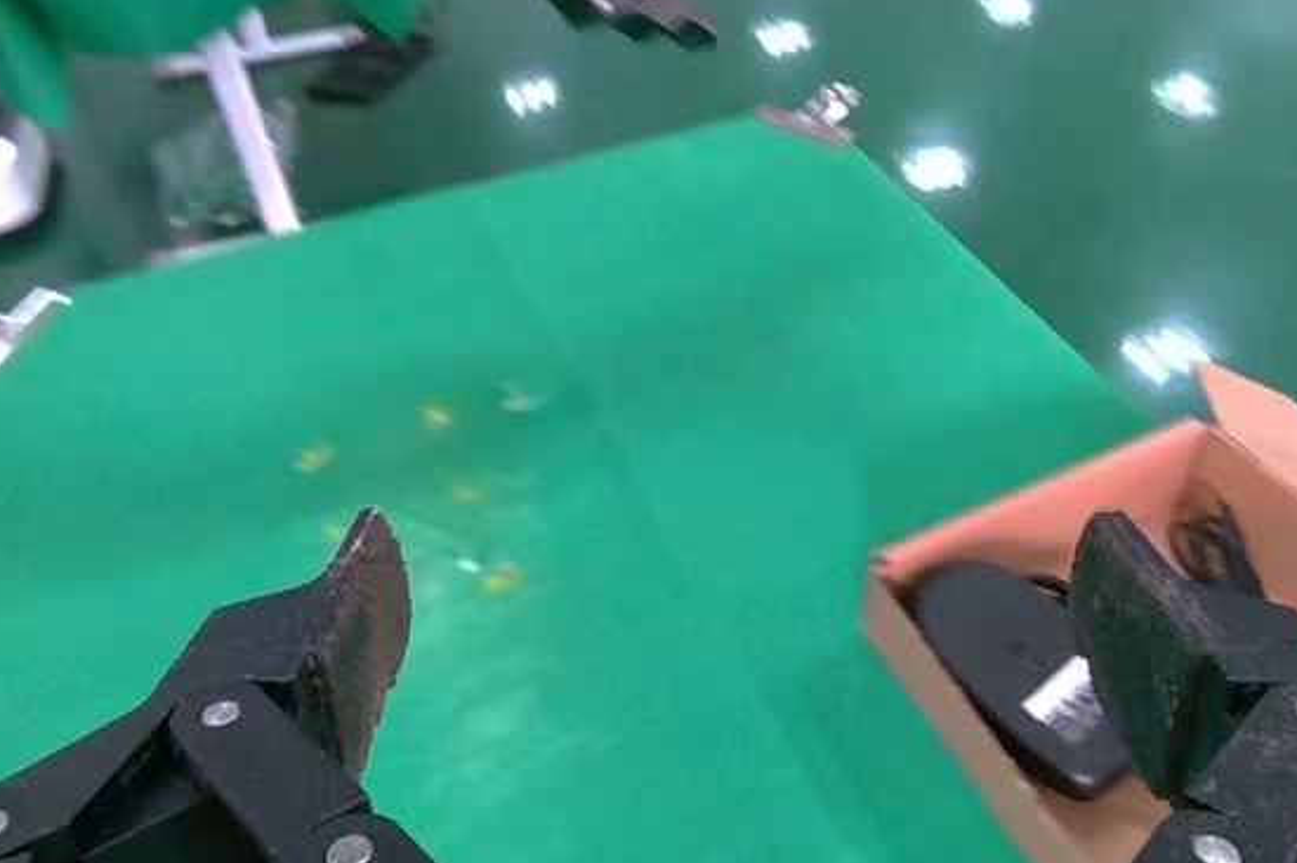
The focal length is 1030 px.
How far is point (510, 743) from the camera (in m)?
0.41
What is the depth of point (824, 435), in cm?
53.6
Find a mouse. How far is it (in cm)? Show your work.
Location: (1019, 656)
Edges: (957, 564), (1112, 781)
Apparent size = √((1112 - 957)² + (781 - 564)²) = 267 px
Physical size ≈ 9.9 cm
Distance = focal length · physical size / apparent size = 1030 · 9.9 / 267 = 38.2 cm
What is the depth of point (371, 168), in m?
2.05
